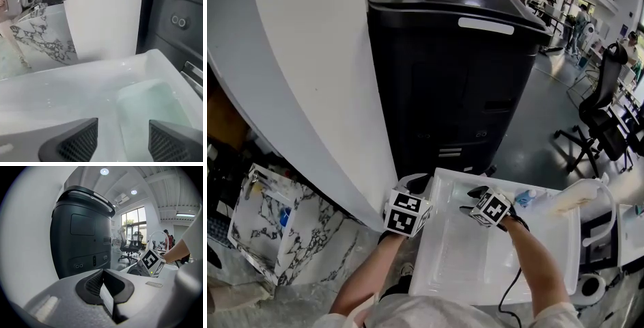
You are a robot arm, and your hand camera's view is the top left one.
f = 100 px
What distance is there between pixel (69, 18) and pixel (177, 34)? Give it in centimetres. about 32.4 cm
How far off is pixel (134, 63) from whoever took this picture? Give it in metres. about 0.178 m
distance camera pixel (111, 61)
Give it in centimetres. about 18.4 cm
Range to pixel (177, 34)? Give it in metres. about 0.220 m
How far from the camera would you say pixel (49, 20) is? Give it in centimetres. about 50.6 cm
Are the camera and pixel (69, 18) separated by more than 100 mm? yes
